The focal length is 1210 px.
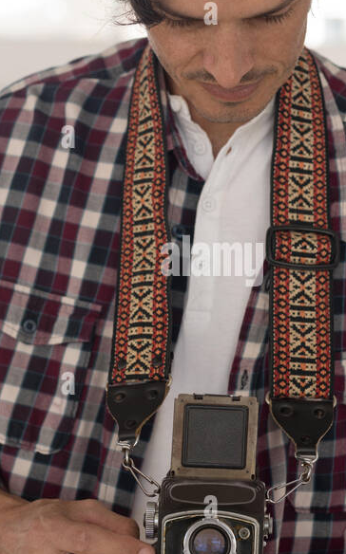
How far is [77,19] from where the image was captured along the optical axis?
8178 millimetres

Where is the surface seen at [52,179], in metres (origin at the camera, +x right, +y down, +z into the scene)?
(-0.12, -0.10, 1.20)

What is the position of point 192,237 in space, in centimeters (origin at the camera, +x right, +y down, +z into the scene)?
(2, -4, 119)

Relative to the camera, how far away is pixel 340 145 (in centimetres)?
119

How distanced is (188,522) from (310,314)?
0.24m

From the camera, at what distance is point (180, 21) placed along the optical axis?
1066 millimetres

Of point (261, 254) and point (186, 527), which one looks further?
point (261, 254)

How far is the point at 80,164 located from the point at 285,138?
21cm

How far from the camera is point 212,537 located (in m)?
0.99

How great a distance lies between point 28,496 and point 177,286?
0.82 ft

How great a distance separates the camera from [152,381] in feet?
3.58

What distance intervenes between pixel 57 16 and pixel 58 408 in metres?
7.16

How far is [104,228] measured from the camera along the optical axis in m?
1.19

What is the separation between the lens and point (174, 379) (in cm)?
117

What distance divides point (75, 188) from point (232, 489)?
1.21ft

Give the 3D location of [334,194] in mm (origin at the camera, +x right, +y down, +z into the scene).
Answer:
(157, -80, 1171)

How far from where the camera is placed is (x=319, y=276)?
3.68 feet

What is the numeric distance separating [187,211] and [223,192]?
0.04 meters

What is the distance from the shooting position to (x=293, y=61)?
3.59 ft

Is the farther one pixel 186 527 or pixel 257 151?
pixel 257 151
